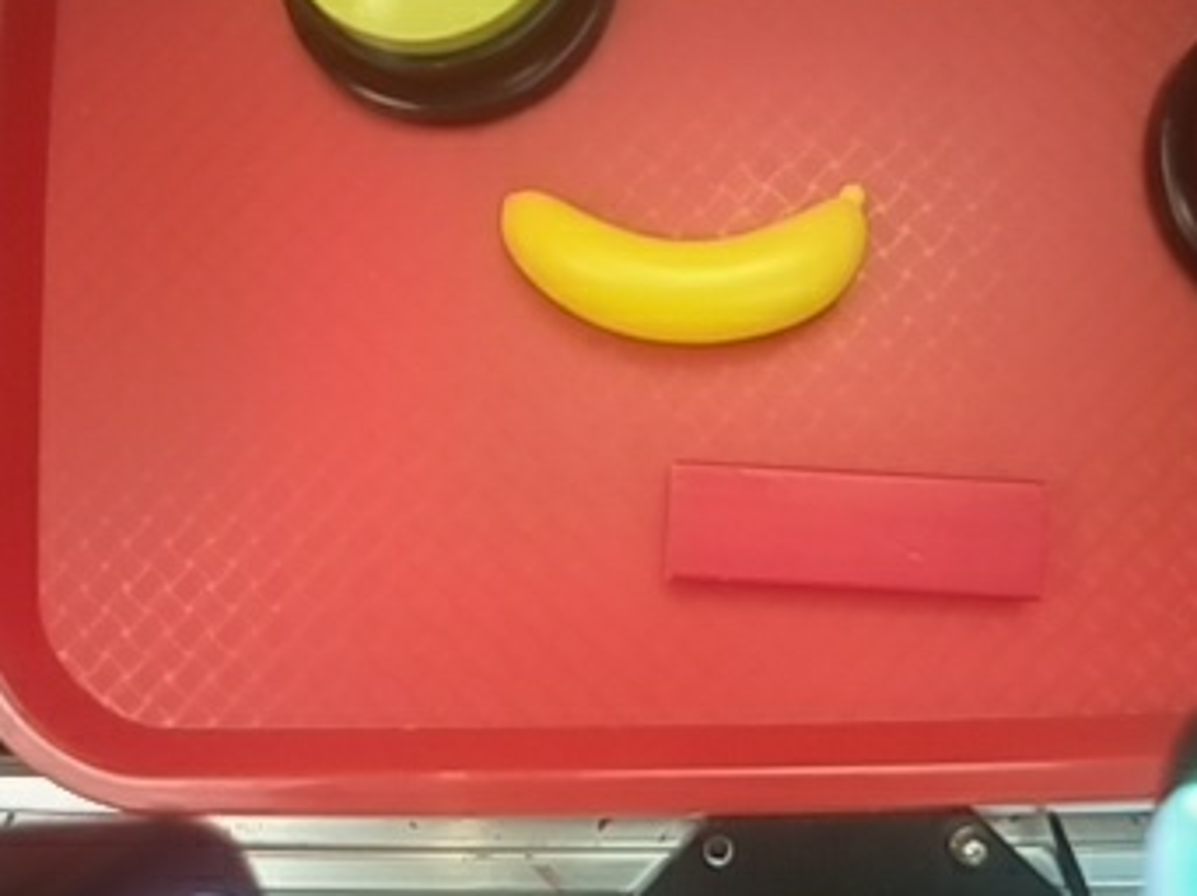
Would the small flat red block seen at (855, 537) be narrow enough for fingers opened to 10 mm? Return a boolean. False
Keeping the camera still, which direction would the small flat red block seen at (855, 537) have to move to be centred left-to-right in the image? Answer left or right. Left.
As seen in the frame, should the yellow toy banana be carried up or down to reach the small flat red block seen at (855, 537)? Down.
